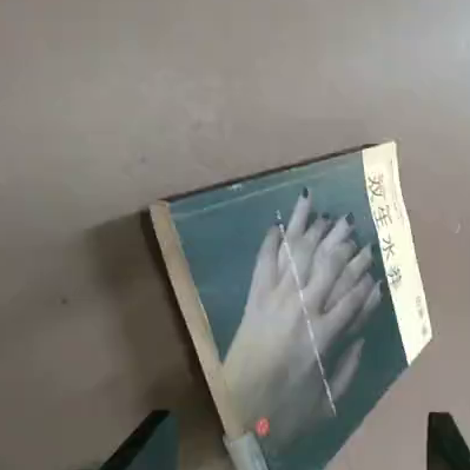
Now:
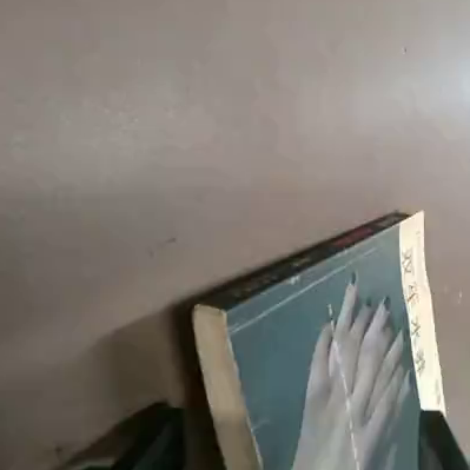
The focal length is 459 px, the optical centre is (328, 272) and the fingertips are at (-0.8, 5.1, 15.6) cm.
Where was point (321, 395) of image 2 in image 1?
[269, 281]
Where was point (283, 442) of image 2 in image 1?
[228, 308]
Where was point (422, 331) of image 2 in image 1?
[397, 249]
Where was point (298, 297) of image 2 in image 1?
[241, 201]
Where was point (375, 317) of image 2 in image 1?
[334, 228]
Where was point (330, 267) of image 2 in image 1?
[277, 181]
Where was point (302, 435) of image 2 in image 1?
[248, 307]
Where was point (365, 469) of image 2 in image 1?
[324, 351]
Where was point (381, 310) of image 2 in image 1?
[341, 224]
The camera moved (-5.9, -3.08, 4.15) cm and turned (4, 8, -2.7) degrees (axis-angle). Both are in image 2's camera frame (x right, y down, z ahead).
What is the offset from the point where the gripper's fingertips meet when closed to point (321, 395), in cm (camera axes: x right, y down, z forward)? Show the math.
Same point in image 1: (269, 281)
Lens distortion: small
With the camera's turn undone = (269, 281) rotated by (-4, -8, 2.7) degrees = (201, 309)
Shift in x = 201 - 321 = -120 px
Pixels from centre = 201 - 328 = -127 px
Depth = (focal length * move right - pixels from centre * move ahead) / shift = (459 * (-5.9) - (-127) * 4.15) / (-120) = (-2708.1 - (-527.05)) / (-120) = -2181.05 / (-120) = 18.2 cm
Right of the camera = (x - centre x) * depth / focal length = (321 - 328) * 18.2 / 459 = -0.3 cm
Down from the camera = (y - centre y) * depth / focal length = (395 - 272) * 18.2 / 459 = 4.9 cm
Offset = (right, down, depth) - fingertips = (-0.3, 4.9, 18.2) - (-0.8, 5.1, 15.6) = (0.5, -0.2, 2.6) cm
Between the fingers? no
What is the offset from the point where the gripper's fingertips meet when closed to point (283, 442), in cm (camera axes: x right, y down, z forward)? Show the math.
Same point in image 1: (228, 308)
Lens distortion: small
With the camera's turn undone = (228, 308) rotated by (-4, -8, 2.7) degrees = (155, 336)
Shift in x = 155 - 283 = -128 px
Pixels from centre = 155 - 328 = -173 px
Depth = (focal length * move right - pixels from centre * move ahead) / shift = (459 * (-5.9) - (-173) * 4.15) / (-128) = (-2708.1 - (-717.95)) / (-128) = -1990.15 / (-128) = 15.5 cm
Right of the camera = (x - centre x) * depth / focal length = (283 - 328) * 15.5 / 459 = -1.5 cm
Down from the camera = (y - centre y) * depth / focal length = (442 - 272) * 15.5 / 459 = 5.7 cm
Offset = (right, down, depth) - fingertips = (-1.5, 5.7, 15.5) - (-0.8, 5.1, 15.6) = (-0.7, 0.6, -0.1) cm
Between the fingers? yes
